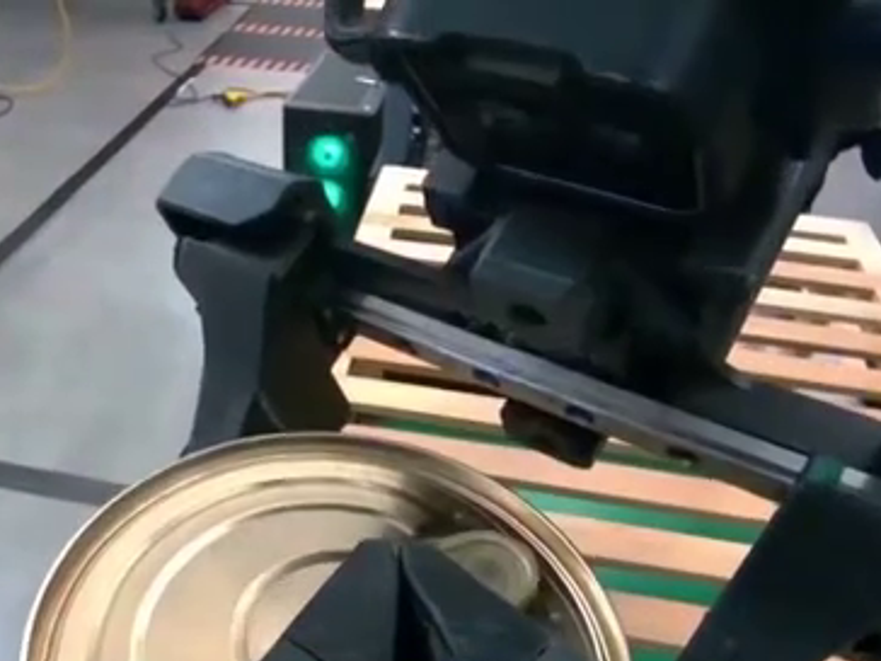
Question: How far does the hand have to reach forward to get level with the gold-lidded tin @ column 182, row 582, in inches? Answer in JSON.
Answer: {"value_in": 0.6}

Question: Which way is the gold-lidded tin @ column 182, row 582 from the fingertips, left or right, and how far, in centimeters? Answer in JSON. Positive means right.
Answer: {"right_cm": -3.4}

